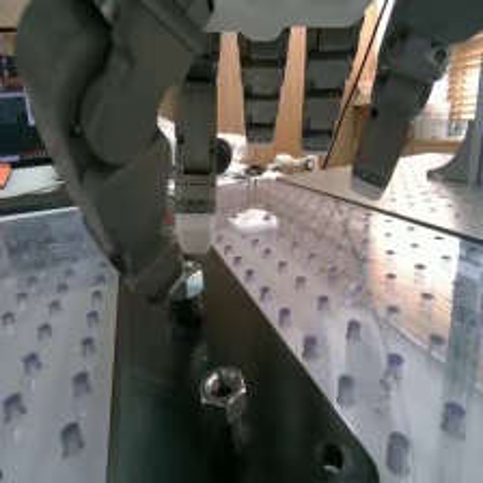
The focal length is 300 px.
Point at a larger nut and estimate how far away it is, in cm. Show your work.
Position in the image: (223, 391)
Endpoints: (201, 395), (244, 395)
Size in the image = 244 - 201 = 43 px
Real size ≈ 1.2 cm
Depth = focal length * real size / size in the image = 300 * 1.2 / 43 = 8.4 cm
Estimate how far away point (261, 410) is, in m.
0.095
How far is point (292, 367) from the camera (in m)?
0.110
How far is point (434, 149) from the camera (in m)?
2.457
